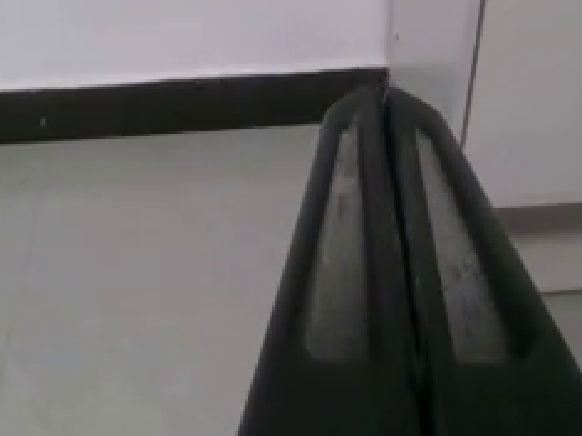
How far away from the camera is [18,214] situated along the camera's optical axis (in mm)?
734

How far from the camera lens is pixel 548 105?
50.0 centimetres

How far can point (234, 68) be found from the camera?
74.6 cm

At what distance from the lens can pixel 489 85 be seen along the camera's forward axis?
0.483 meters

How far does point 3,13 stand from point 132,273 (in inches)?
9.88

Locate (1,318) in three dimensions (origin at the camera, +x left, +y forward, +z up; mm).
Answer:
(234, 667, -80)

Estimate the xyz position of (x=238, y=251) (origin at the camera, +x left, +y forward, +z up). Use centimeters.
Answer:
(4.5, 70.3, -2.7)

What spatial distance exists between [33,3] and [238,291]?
0.303m

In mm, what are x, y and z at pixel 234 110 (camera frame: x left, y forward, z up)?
(55, 772, 105)

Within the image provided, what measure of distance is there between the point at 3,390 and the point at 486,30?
1.450 ft

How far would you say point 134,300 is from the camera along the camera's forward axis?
26.58 inches

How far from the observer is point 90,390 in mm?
625

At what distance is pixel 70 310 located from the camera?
0.670 m

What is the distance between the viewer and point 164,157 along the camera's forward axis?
2.539ft

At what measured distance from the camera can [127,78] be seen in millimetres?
745
